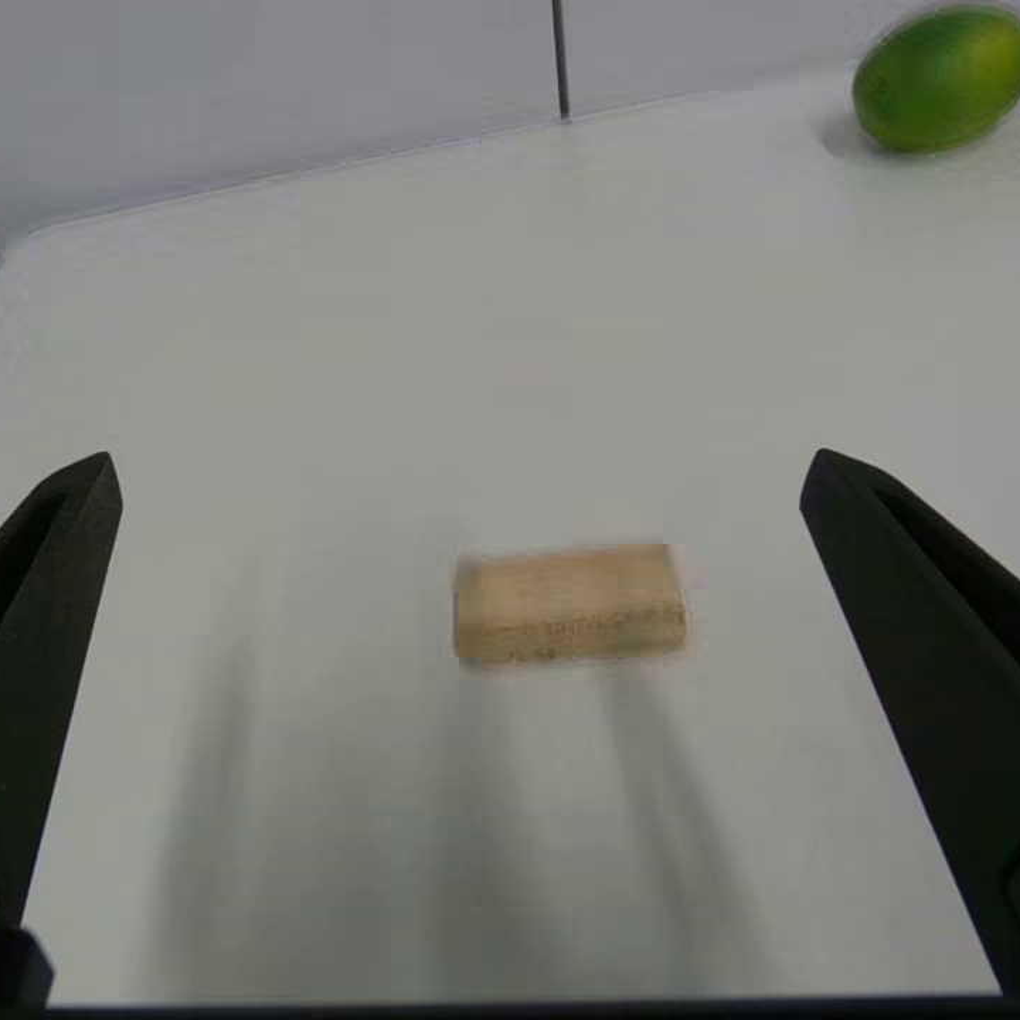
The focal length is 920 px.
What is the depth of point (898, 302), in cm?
35.7
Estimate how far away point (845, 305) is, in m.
0.365
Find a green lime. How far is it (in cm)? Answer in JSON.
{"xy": [947, 58], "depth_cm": 41.8}
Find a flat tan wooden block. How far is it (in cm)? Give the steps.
Location: (568, 602)
Edges: (454, 613), (683, 597)
Size in the image = sqrt((683 - 454)^2 + (613 - 597)^2) = 230 px
Real size ≈ 6.1 cm
Depth = focal length * real size / size in the image = 920 * 6.1 / 230 = 24.4 cm
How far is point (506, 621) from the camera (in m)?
0.246
